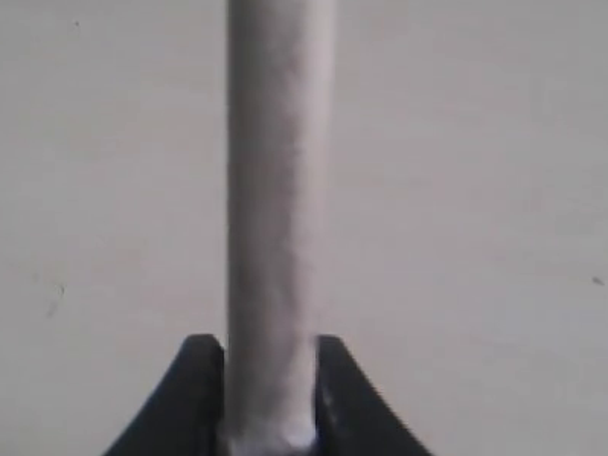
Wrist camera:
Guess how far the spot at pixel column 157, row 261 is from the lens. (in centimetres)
Approx. 26.9 centimetres
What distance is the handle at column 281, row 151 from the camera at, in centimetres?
Approx. 7.6 centimetres
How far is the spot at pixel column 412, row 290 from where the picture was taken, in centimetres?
Approx. 26.8 centimetres
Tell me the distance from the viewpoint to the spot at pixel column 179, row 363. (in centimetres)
Approx. 10.5 centimetres
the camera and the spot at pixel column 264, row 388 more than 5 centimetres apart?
Yes
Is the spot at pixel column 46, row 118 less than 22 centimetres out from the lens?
No
